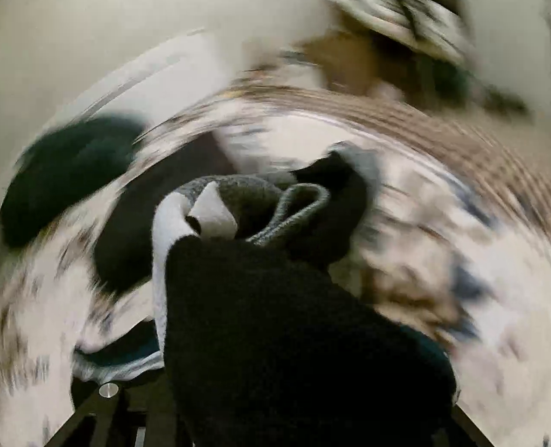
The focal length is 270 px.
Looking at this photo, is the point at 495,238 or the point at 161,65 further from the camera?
the point at 161,65

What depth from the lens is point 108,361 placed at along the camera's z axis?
0.141 m

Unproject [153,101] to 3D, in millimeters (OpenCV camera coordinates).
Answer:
(-670, -705, 1270)

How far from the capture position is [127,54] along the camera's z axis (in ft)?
3.619

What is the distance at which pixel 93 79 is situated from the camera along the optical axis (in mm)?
1069

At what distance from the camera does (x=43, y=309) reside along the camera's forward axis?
22.5cm

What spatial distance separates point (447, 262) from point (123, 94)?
1603mm

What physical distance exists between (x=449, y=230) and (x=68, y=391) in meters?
0.301

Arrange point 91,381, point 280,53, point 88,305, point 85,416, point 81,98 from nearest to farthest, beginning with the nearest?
point 85,416 < point 91,381 < point 88,305 < point 81,98 < point 280,53

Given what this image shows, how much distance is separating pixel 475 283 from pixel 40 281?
50.4cm

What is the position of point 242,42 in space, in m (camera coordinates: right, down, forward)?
(-0.193, -1.155, 1.383)

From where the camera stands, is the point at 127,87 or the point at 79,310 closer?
the point at 79,310

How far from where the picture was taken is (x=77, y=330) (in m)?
0.175

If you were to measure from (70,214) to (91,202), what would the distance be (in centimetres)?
8.6

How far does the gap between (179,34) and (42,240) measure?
1.359m

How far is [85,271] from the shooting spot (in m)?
0.240

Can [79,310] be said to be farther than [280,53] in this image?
No

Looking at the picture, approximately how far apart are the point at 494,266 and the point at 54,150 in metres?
1.153

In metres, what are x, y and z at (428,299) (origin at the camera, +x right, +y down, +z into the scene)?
(0.078, 0.036, 0.114)

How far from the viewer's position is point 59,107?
1033mm

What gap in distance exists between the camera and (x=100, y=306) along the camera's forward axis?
0.188 metres

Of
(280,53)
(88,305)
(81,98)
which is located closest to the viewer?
(88,305)

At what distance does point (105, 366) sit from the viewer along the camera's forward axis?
0.139 meters
